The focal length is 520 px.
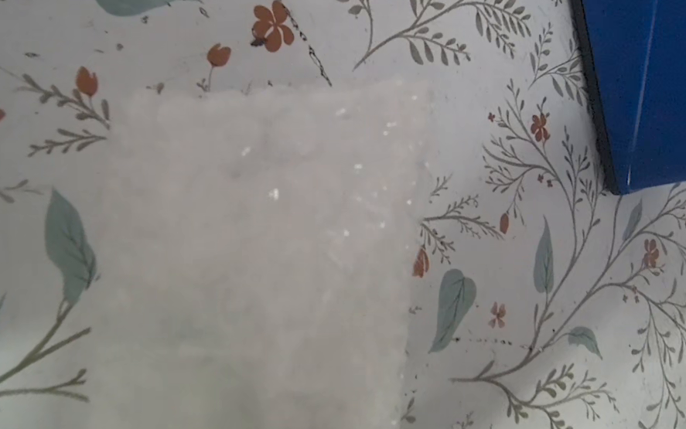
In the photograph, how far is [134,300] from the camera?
0.473 ft

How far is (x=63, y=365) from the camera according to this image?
13.7 centimetres

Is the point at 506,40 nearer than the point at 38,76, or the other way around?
the point at 38,76

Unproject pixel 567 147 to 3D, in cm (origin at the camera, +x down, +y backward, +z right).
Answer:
(-3.0, -24.2, 10.4)

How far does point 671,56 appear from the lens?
243 millimetres

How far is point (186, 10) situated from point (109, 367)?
99 millimetres

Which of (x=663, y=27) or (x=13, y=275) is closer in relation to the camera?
(x=13, y=275)

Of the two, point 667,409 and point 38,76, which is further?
point 667,409

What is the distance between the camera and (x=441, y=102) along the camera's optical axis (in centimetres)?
20.6

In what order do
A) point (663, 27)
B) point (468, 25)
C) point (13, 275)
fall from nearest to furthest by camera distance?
point (13, 275) → point (468, 25) → point (663, 27)

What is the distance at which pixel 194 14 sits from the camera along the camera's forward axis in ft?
0.512

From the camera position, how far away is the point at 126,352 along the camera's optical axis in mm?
143

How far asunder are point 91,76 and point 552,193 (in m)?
0.192

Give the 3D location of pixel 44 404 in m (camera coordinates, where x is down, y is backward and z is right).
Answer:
(0.045, -0.135, -0.077)

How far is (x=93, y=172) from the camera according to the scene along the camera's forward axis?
0.465ft

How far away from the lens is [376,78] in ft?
0.622

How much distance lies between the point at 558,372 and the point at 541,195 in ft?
0.241

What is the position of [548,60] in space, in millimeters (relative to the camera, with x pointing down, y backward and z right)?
(-67, -237, 95)

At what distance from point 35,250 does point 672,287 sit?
0.301 m

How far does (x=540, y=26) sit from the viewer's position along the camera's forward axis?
0.235 m

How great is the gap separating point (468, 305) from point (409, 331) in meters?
0.030

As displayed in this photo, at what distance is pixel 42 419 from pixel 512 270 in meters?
0.175

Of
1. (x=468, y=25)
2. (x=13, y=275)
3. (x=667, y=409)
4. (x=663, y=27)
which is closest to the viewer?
(x=13, y=275)
